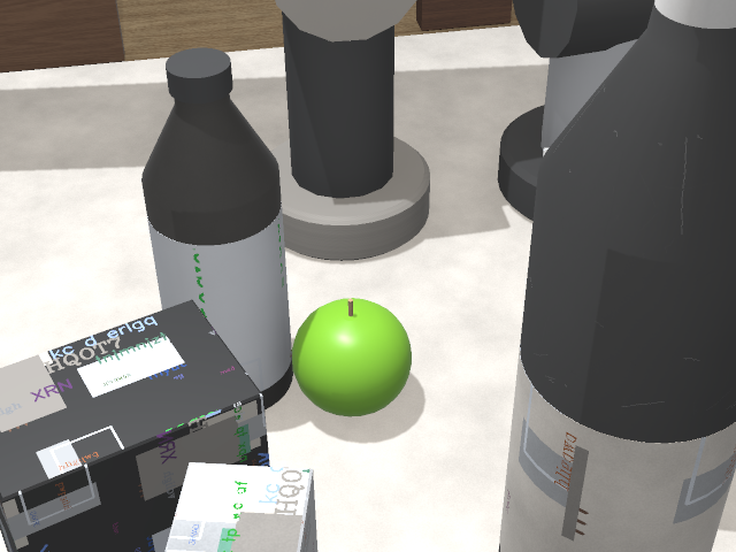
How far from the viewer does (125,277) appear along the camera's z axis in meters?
0.703

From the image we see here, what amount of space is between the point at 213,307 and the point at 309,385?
67mm

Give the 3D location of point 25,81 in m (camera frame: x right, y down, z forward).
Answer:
(-0.282, -0.161, 0.909)

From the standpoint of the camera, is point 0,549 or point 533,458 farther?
point 0,549

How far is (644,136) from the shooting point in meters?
0.329

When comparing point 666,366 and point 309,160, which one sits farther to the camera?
point 309,160

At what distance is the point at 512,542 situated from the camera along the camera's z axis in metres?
0.460

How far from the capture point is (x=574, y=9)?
0.632 m

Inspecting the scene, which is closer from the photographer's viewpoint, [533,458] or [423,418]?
[533,458]

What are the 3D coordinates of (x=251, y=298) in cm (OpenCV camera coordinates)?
(-5.9, 1.1, 55.8)

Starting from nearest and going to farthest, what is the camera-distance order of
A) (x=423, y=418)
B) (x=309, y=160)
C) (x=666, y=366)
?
(x=666, y=366), (x=423, y=418), (x=309, y=160)

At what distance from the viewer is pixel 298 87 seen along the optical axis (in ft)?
2.207

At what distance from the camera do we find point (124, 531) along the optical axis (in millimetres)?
390

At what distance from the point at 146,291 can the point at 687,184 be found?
43.5 centimetres

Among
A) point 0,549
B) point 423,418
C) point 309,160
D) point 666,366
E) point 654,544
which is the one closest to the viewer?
point 666,366

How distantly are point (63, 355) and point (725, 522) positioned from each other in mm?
334

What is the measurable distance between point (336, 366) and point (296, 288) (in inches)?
5.32

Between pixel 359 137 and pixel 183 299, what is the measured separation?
7.18 inches

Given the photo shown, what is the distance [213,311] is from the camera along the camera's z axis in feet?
1.826

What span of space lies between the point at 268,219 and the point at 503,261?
22.0 cm

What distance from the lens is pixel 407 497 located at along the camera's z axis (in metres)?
0.560

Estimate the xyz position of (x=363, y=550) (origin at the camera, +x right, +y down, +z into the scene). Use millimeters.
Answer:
(-2, 133, 534)

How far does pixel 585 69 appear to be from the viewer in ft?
2.254
